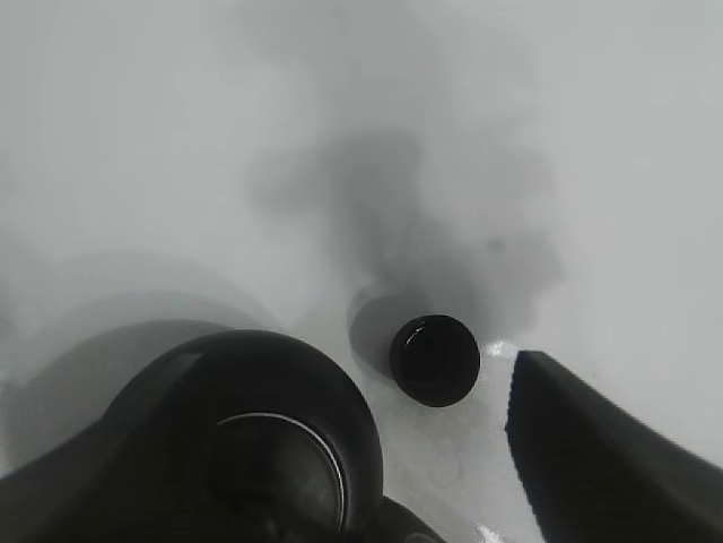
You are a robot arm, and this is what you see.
What's the camera's distance to the spot at 112,240? Reply in plain English.
=> The spot at 112,240 appears at a camera distance of 32.1 cm.
What's the camera's distance to the spot at 258,174? Reply in plain English.
=> The spot at 258,174 appears at a camera distance of 34.9 cm.
What's the camera's distance to the spot at 707,413? Reply in plain English.
=> The spot at 707,413 appears at a camera distance of 42.8 cm.
What's the camera's distance to the spot at 377,408? Reply in plain English.
=> The spot at 377,408 appears at a camera distance of 35.5 cm.
What's the camera's distance to the spot at 96,299? Reply in plain English.
=> The spot at 96,299 appears at a camera distance of 31.6 cm.
What's the camera's distance to the spot at 485,483? Reply in plain English.
=> The spot at 485,483 appears at a camera distance of 37.1 cm.
what depth is the spot at 643,45 at
Reply in plain English.
=> The spot at 643,45 lies at roughly 44.7 cm from the camera.
